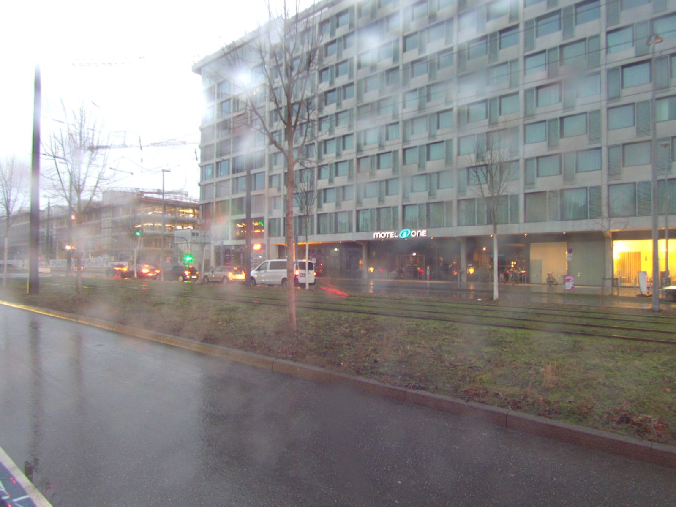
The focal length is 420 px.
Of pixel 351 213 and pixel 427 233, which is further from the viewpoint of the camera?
pixel 351 213

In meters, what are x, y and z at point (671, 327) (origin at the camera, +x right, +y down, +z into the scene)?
(6.92, 1.48, 9.04)

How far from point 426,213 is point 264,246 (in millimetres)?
26099

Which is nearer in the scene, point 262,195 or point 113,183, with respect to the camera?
point 113,183

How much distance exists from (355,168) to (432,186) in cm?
969

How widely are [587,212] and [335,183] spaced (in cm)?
2509

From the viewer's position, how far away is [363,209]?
4562 centimetres

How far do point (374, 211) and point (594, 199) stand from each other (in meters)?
19.8

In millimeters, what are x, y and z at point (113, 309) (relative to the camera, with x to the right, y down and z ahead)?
(-6471, 1560, 11911)

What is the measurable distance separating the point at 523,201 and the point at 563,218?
318cm

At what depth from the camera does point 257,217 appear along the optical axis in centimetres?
5965

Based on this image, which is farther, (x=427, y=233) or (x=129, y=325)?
(x=427, y=233)

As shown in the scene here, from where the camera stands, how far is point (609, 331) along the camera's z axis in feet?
26.9

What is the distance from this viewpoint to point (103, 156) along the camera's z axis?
47.0ft

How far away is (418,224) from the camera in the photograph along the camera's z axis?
41.6 metres

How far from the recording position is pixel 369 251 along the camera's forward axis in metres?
48.2

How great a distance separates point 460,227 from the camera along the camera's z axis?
127 ft

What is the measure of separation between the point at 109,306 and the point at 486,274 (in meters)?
32.0

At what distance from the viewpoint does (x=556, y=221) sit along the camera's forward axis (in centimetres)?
3393

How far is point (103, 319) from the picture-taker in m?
9.42

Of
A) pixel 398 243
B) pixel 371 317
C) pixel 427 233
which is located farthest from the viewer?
pixel 398 243

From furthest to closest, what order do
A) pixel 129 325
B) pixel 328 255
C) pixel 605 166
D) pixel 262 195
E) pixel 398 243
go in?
1. pixel 262 195
2. pixel 328 255
3. pixel 398 243
4. pixel 605 166
5. pixel 129 325

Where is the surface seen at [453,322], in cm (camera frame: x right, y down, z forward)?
(250, 146, 927)
